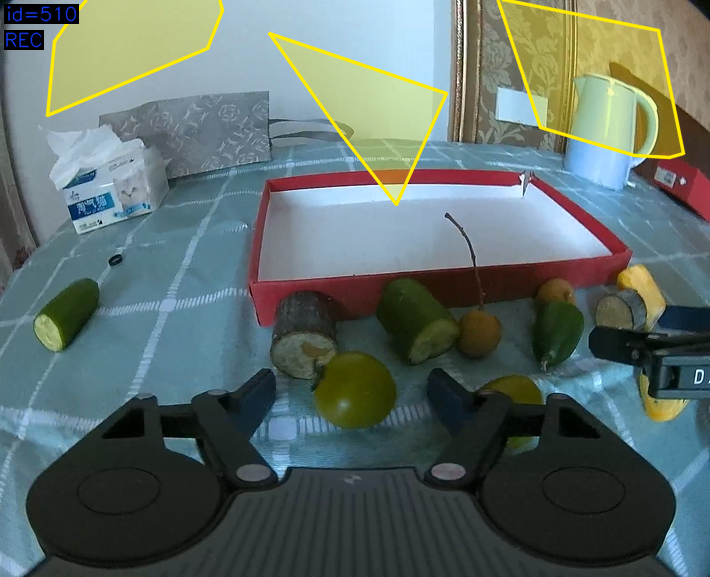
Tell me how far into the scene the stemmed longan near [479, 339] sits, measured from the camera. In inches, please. approximately 6.6 in
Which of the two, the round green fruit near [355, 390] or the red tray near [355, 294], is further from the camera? the red tray
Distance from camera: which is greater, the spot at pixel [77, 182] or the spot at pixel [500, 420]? the spot at pixel [77, 182]
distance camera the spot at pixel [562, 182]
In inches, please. approximately 18.3 in
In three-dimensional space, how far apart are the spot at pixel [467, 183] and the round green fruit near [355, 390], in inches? approximately 12.2 in
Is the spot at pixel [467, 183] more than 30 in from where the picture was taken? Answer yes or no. no
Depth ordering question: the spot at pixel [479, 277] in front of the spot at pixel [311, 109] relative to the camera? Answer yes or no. yes
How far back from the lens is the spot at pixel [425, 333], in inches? approximately 6.3 in
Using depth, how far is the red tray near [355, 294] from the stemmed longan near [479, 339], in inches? approximately 2.9 in
